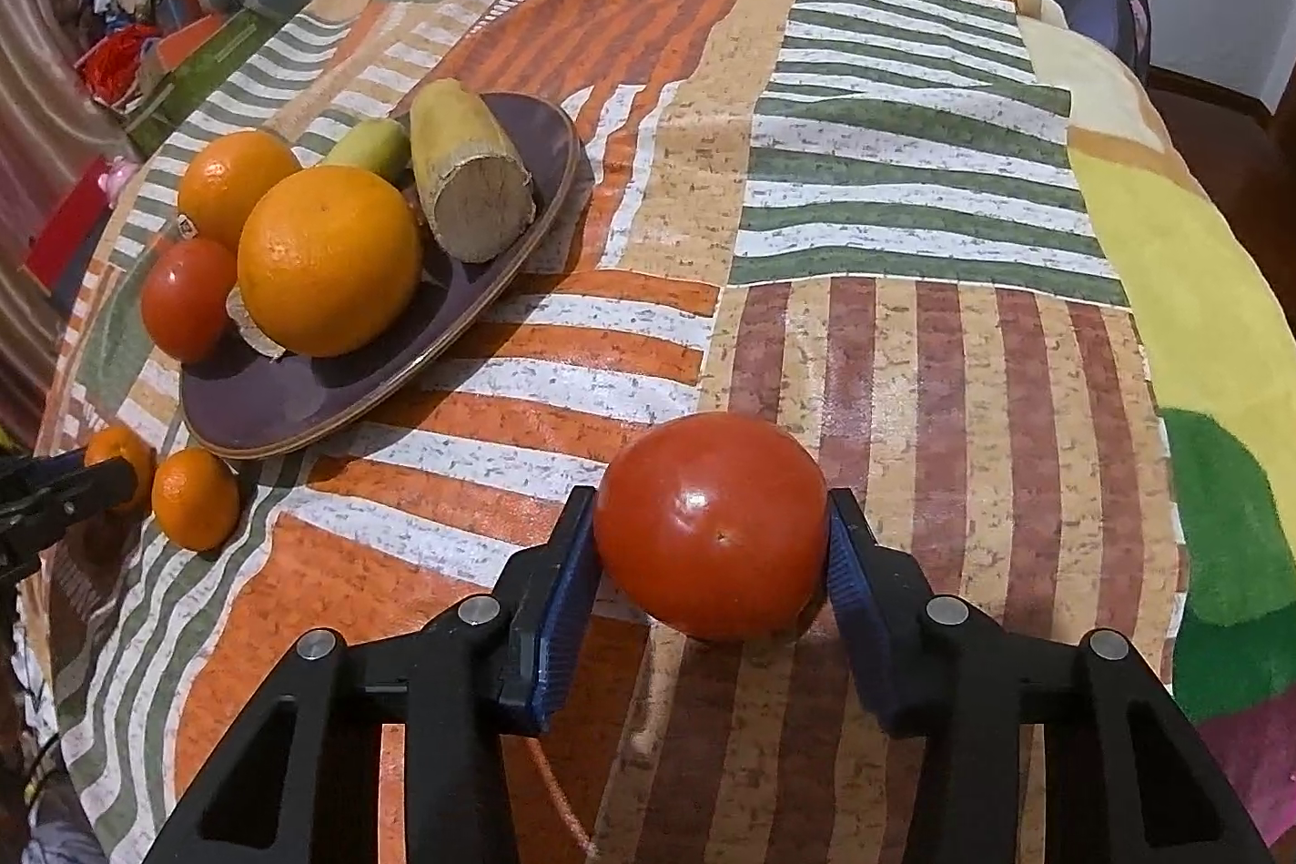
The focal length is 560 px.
(1) check: width of the red tomato at x=712, y=523 < 7.6cm?
Solution: Yes.
(2) Which of the red tomato at x=712, y=523 and the plate at x=268, y=402 is the camera farther from?
Solution: The plate.
